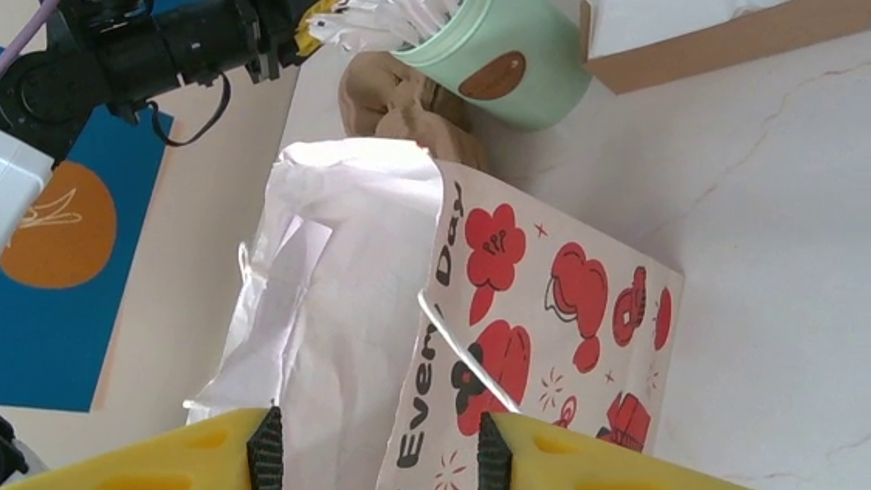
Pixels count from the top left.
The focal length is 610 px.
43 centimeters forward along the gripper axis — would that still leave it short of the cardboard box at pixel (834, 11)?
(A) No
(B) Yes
A
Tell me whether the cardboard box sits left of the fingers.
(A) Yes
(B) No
B
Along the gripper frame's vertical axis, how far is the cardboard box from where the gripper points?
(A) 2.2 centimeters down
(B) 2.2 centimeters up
B
